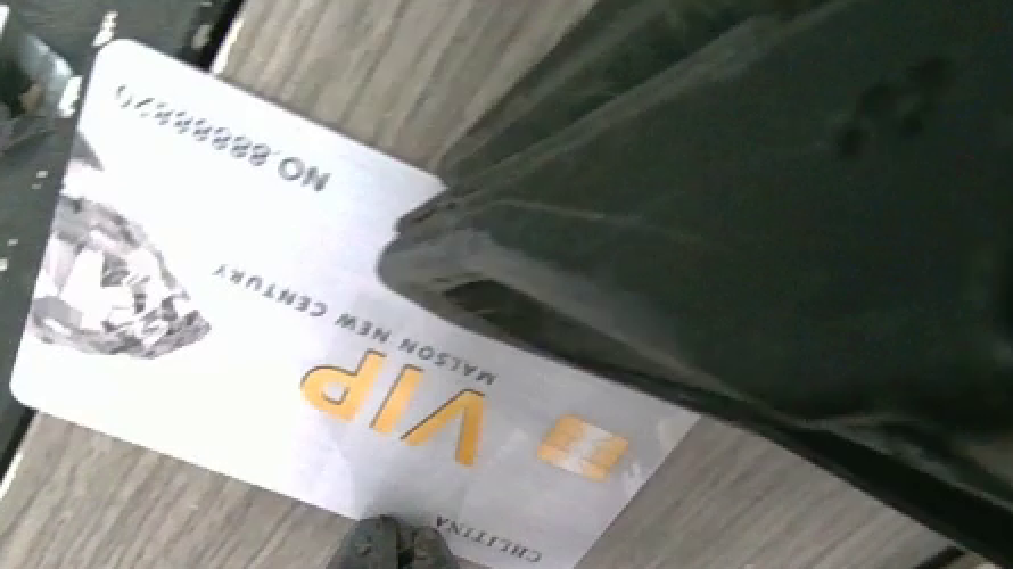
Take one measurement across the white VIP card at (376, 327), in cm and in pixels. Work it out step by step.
True span ≈ 8.5 cm
Endpoints: (56, 216), (682, 434)
Span in pixels = √((682 - 56)² + (434 - 216)²) = 663 px
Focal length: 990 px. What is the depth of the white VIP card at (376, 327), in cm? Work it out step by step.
Depth = focal length × true span / span in pixels = 990 × 8.5 / 663 = 12.7 cm
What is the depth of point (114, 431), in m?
0.138
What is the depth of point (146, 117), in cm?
11.0
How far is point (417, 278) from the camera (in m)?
0.102
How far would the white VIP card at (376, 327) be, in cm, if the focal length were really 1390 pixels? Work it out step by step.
Depth = focal length × true span / span in pixels = 1390 × 8.5 / 663 = 17.8 cm
